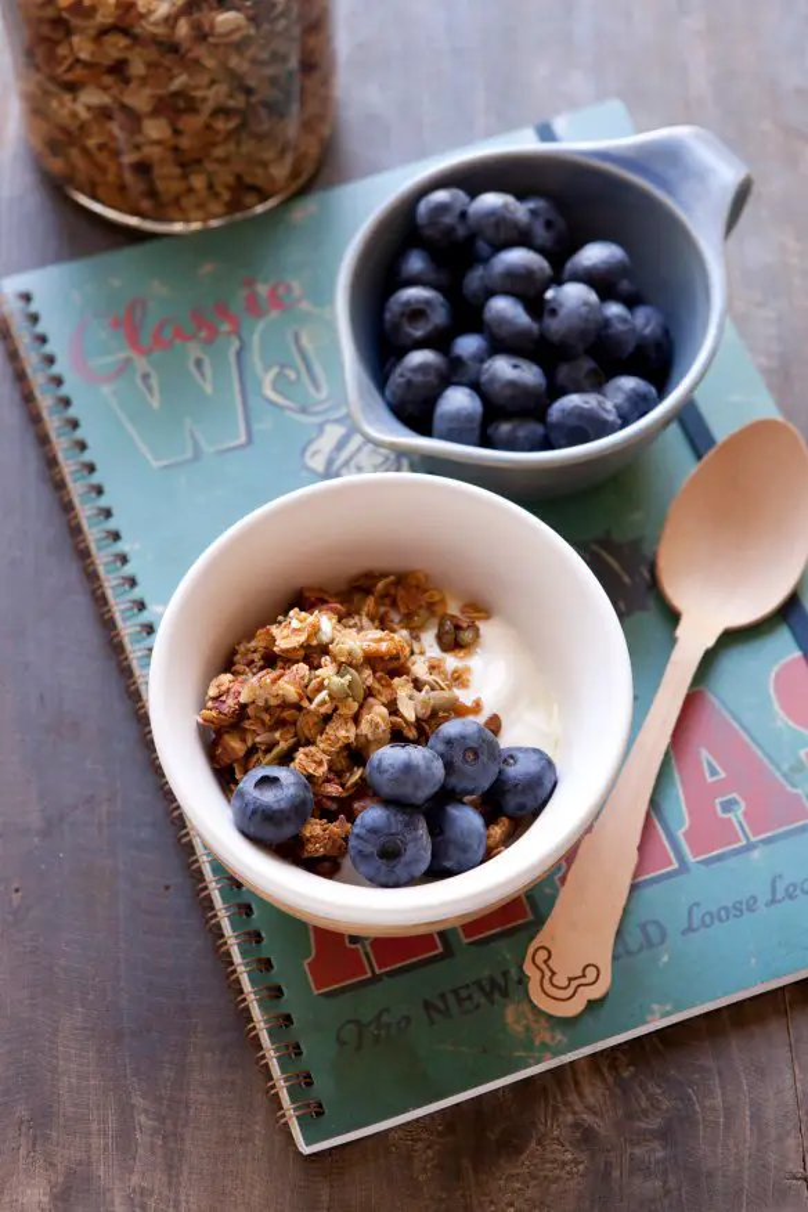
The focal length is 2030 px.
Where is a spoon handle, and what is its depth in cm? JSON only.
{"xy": [609, 852], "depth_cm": 50.1}
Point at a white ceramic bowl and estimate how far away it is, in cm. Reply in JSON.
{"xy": [453, 562], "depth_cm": 49.6}
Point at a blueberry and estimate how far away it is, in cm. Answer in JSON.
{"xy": [389, 846], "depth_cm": 44.6}
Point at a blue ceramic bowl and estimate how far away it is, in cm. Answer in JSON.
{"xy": [598, 201], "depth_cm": 54.5}
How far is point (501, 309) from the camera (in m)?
0.518
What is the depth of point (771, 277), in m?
0.583
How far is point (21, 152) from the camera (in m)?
0.595
